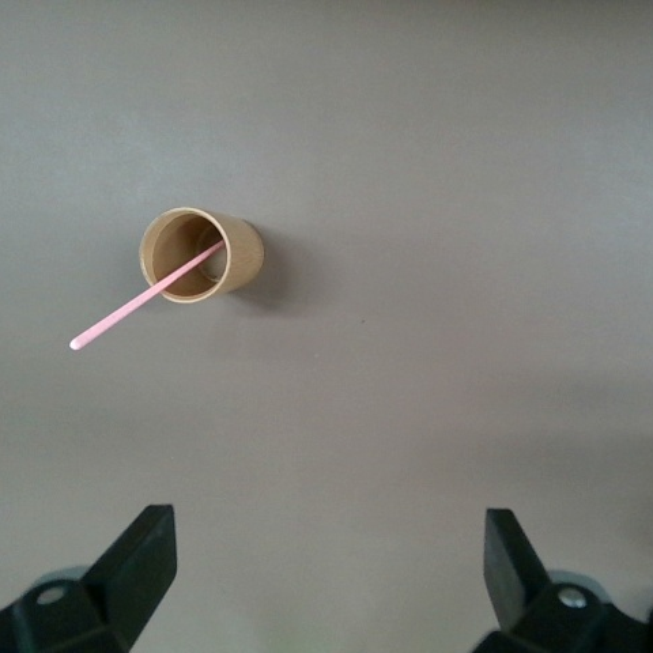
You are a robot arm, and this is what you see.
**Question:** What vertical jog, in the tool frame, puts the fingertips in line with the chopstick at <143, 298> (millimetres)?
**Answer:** You'd move 53 millimetres up.

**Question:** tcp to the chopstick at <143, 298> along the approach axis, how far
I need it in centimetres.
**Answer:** Approximately 28.2 centimetres.

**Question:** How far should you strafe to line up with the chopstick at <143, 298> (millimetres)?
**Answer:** Approximately 175 millimetres to the left.

